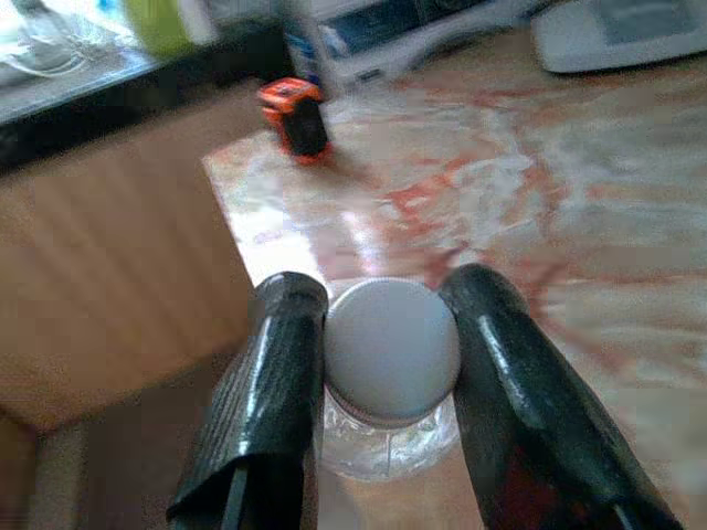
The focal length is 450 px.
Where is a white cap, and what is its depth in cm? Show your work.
Pixel: (391, 339)
Edges: (392, 278), (392, 425)
Span in pixels = 425 − 278 = 147 px
Physical span ≈ 2.8 cm
Distance = focal length × physical span ÷ span in pixels = 450 × 2.8 ÷ 147 = 8.6 cm
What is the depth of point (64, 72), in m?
1.251
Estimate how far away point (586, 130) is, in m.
0.496
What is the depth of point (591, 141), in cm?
47.6
